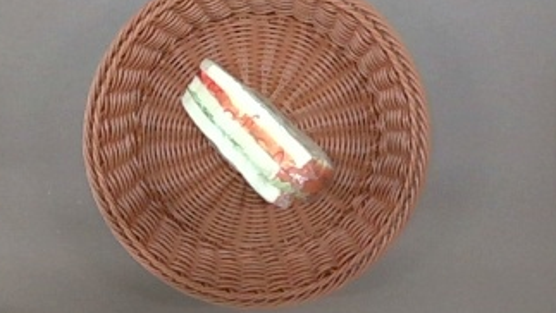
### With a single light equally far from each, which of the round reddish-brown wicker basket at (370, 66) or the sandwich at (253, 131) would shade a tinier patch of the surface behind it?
the sandwich

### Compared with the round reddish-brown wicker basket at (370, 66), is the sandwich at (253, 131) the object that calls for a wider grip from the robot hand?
no

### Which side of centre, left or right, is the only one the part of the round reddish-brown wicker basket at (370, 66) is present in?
right

